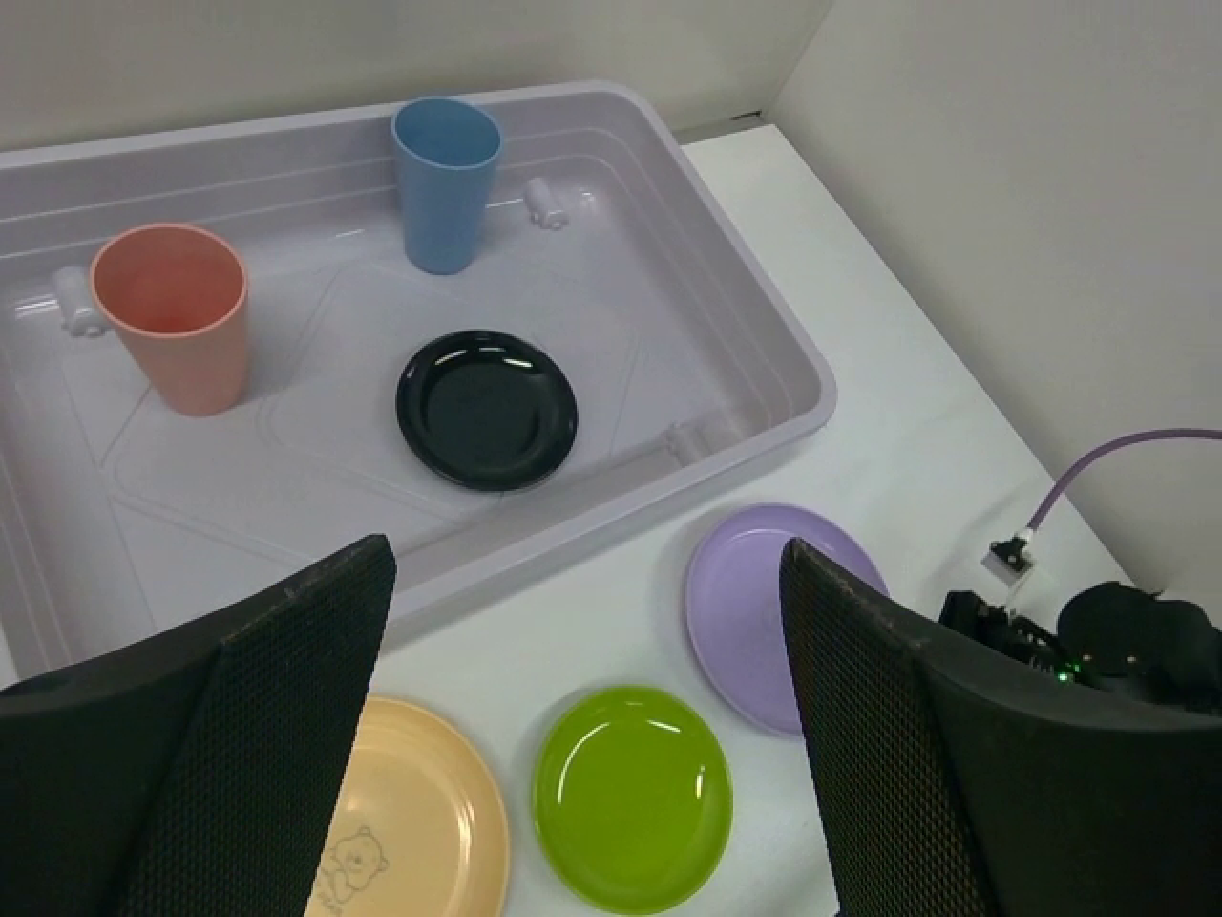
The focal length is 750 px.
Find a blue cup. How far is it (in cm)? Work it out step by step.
Location: (447, 142)
Endpoints: (446, 98), (446, 274)
Size in the image = 274 - 98 = 176 px
Physical size ~ 14.4 cm
Distance = focal length * physical size / size in the image = 750 * 14.4 / 176 = 61.4 cm
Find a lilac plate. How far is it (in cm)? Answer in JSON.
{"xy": [736, 631], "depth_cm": 62.5}
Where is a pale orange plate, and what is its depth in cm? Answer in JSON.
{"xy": [417, 841], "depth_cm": 48.9}
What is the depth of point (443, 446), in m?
0.603
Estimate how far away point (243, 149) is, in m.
0.560
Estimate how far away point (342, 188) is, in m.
0.634
